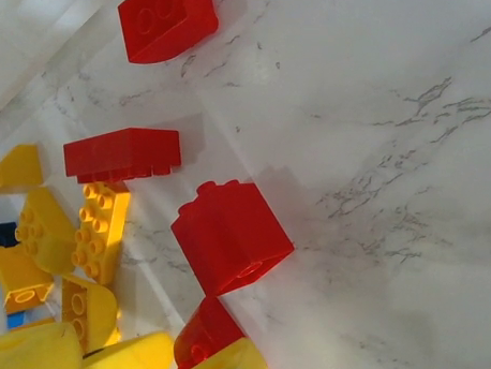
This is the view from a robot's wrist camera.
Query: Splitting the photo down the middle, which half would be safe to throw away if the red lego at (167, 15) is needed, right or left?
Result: right
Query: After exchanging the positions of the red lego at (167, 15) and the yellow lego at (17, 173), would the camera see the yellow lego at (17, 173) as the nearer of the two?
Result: yes
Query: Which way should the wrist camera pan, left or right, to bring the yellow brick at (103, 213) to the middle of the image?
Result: left
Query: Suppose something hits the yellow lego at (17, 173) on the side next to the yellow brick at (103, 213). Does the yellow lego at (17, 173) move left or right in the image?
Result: left
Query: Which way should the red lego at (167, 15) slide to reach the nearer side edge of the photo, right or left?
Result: left
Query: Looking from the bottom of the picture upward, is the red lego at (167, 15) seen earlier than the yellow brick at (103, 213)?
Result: no
